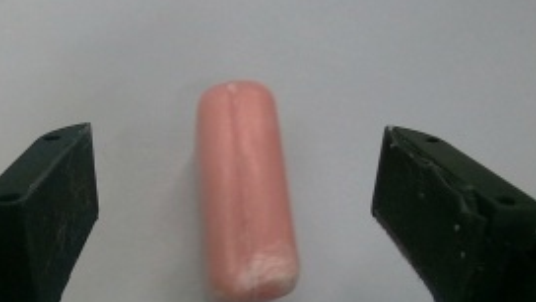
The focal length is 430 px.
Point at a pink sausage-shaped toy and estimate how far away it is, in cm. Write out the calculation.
Pixel: (245, 198)
Edge pixels: (230, 84), (257, 301)
Span in pixels = √((257 − 230)² + (301 − 84)²) = 219 px
True span ≈ 7.6 cm
Depth = focal length × true span / span in pixels = 430 × 7.6 / 219 = 14.9 cm
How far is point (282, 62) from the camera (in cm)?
22.5
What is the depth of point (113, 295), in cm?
17.7
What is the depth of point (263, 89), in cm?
15.8
